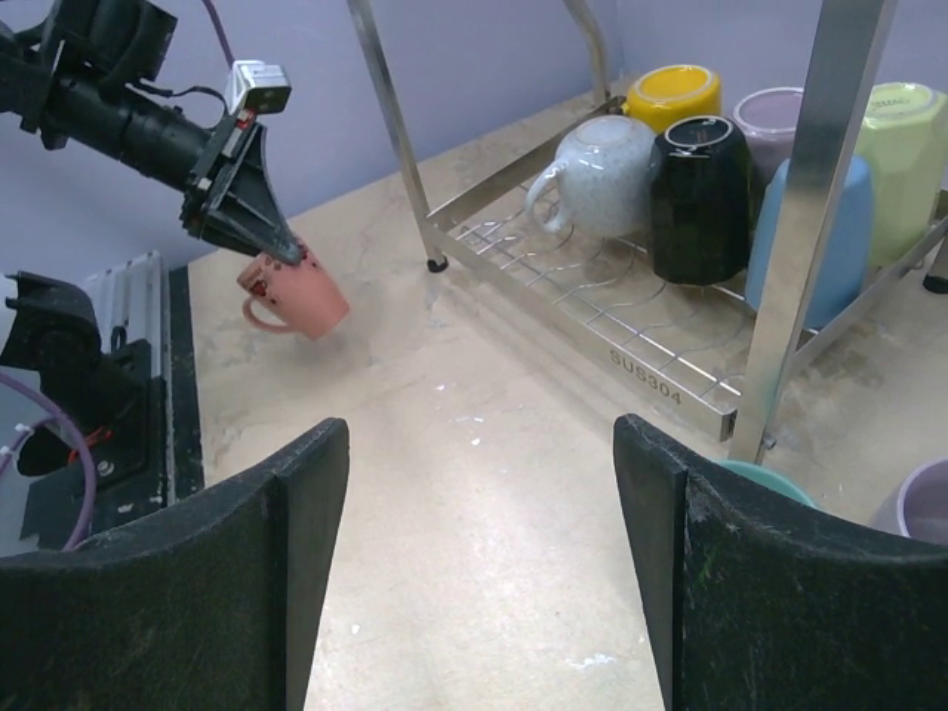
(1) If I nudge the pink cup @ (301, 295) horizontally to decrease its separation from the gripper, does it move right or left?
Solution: right
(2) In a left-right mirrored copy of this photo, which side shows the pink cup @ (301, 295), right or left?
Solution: right
